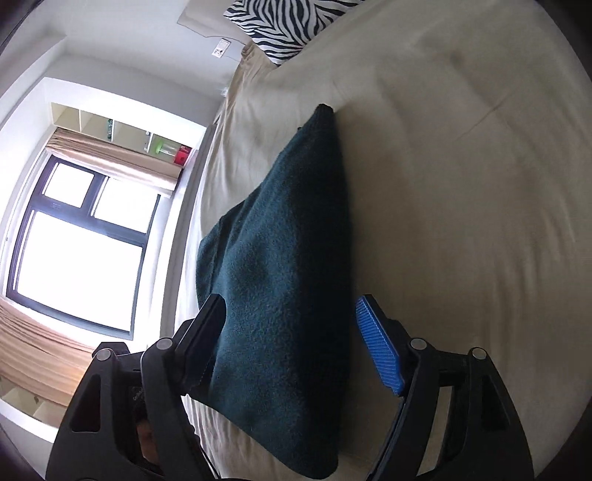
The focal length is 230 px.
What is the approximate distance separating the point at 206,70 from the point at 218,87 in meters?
0.23

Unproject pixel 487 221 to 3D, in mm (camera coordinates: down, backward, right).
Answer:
(-11, -105, 123)

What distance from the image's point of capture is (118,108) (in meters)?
1.35

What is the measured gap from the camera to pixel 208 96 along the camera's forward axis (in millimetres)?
1821

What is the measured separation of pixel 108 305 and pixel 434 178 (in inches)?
104.54

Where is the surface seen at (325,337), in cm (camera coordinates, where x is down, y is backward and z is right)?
(7.1, -15.3, 2.4)

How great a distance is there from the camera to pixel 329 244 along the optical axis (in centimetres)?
18.1

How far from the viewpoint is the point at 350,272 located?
180 millimetres

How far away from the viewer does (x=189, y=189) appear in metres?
1.54

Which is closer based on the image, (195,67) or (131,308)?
(195,67)

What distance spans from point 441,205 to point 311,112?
24.7cm

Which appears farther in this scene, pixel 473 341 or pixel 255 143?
pixel 255 143

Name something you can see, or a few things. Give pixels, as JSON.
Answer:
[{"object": "window", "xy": [81, 237]}, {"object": "garment", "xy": [281, 281]}]

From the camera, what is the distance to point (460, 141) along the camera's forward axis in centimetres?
12.7

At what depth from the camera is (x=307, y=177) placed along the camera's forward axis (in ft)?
0.69

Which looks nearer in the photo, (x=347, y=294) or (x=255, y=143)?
(x=347, y=294)

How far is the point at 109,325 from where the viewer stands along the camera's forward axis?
1681mm

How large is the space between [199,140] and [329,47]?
1837 millimetres
